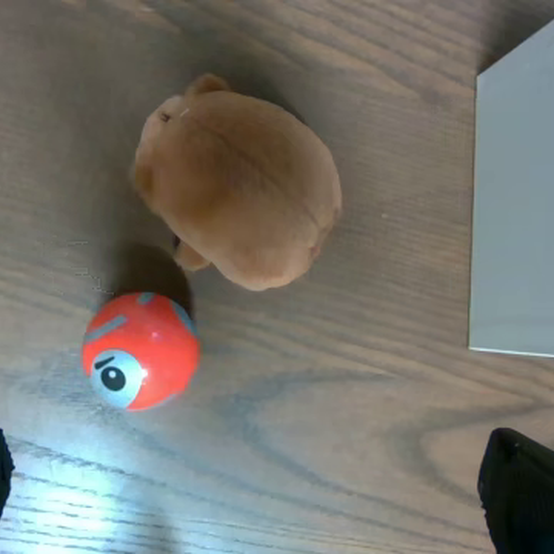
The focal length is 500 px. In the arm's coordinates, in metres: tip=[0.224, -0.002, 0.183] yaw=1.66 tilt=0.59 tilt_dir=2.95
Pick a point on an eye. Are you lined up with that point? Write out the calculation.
Eye: at (116, 376)
Where the gripper would land: (176, 380)
Gap right in the image ≈ -0.028 m
Gap up in the image ≈ 0.002 m
Image right, in the arm's axes = (cos(yaw), sin(yaw)) = (cos(1.66), sin(1.66)) = (-0.089, 0.996)
Image up, in the arm's axes = (-sin(yaw), cos(yaw)) = (-0.996, -0.089)
Move = gap right * image right + gap up * image up = -0.028 * (-0.089, 0.996) + 0.002 * (-0.996, -0.089) = (0.001, -0.028) m
Goal = tip + move = (0.224, -0.002) + (0.001, -0.028) = (0.225, -0.030) m
Length of the move = sqrt(0.001^2 + (-0.028)^2) = 0.028 m
Lined up (within 0.02 m)? 0.028 >= 0.02, so no
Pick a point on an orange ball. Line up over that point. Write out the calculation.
Orange ball: at (139, 356)
Where the gripper would land: (176, 380)
Gap right in the image ≈ -0.018 m
Gap up in the image ≈ 0.012 m
Image right, in the arm's axes = (cos(yaw), sin(yaw)) = (cos(1.66), sin(1.66)) = (-0.089, 0.996)
Image up, in the arm's axes = (-sin(yaw), cos(yaw)) = (-0.996, -0.089)
Move = gap right * image right + gap up * image up = -0.018 * (-0.089, 0.996) + 0.012 * (-0.996, -0.089) = (-0.010, -0.019) m
Goal = tip + move = (0.224, -0.002) + (-0.010, -0.019) = (0.214, -0.021) m
Length of the move = sqrt((-0.010)^2 + (-0.019)^2) = 0.021 m
Lined up already (within 0.02 m)? 0.021 >= 0.02, so no
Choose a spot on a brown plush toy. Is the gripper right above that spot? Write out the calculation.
Brown plush toy: at (236, 170)
Where the gripper would land: (176, 380)
Gap right in the image ≈ 0.022 m
Gap up in the image ≈ 0.095 m
Image right, in the arm's axes = (cos(yaw), sin(yaw)) = (cos(1.66), sin(1.66)) = (-0.089, 0.996)
Image up, in the arm's axes = (-sin(yaw), cos(yaw)) = (-0.996, -0.089)
Move = gap right * image right + gap up * image up = 0.022 * (-0.089, 0.996) + 0.095 * (-0.996, -0.089) = (-0.097, 0.013) m
Goal = tip + move = (0.224, -0.002) + (-0.097, 0.013) = (0.127, 0.011) m
Length of the move = sqrt((-0.097)^2 + 0.013^2) = 0.098 m
Lined up (within 0.02 m)? 0.098 >= 0.02, so no
